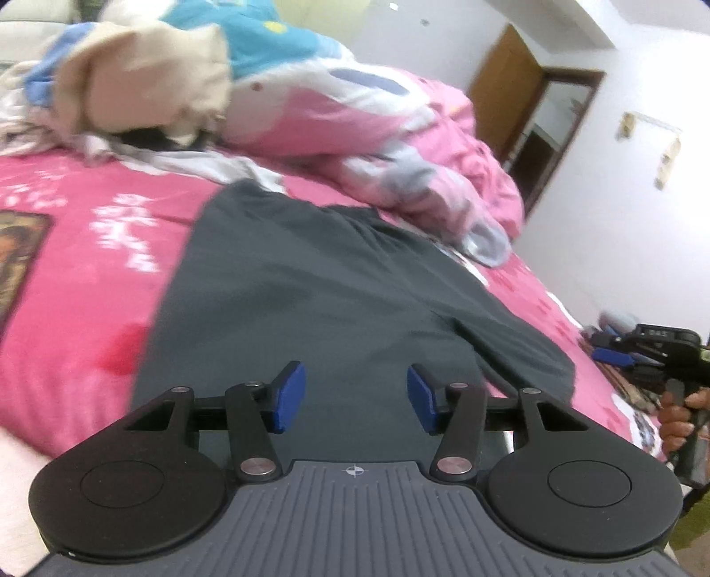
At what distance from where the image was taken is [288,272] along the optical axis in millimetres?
301

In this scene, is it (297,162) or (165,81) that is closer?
(165,81)

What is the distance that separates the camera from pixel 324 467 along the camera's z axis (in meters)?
0.062

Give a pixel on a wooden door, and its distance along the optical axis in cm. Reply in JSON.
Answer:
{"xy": [502, 89], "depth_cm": 210.2}

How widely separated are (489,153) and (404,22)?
1723 mm

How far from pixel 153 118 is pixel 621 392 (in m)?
1.004

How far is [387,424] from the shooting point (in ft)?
0.723

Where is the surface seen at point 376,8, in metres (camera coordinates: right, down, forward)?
(0.158, -2.134, 1.811)

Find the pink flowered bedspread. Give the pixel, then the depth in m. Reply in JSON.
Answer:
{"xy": [80, 275], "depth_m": 0.189}

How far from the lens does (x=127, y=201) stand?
0.995ft

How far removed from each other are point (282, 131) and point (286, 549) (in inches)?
28.07

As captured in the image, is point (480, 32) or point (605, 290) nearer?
point (605, 290)

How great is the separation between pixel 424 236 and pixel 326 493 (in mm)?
724

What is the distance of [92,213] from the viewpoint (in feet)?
0.827

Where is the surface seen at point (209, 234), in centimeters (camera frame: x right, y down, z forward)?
(-14.0, -5.7, 29.5)

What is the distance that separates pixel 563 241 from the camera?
1.774 m

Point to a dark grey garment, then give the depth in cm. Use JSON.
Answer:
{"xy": [311, 302], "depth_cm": 29.9}

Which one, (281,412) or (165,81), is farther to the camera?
(165,81)

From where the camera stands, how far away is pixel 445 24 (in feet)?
6.357

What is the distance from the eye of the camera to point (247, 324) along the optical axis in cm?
24.0
